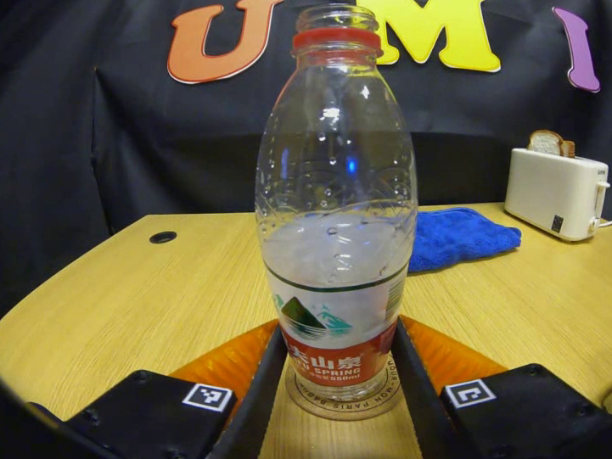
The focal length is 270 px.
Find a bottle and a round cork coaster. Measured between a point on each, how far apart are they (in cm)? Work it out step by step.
Bottle: pixel (337, 200), depth ≈ 8.2 cm
Round cork coaster: pixel (337, 411), depth ≈ 12.5 cm
Difference in the image plane ≈ 14.2 cm
Depth difference = 12.5 − 8.2 = 4.3 cm
Distance = √(difference in the image plane² + depth difference²) = √(14.2² + 4.3²) = 14.8 cm
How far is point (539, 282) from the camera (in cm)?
24.6
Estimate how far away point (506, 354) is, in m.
0.157
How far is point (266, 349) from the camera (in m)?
0.105
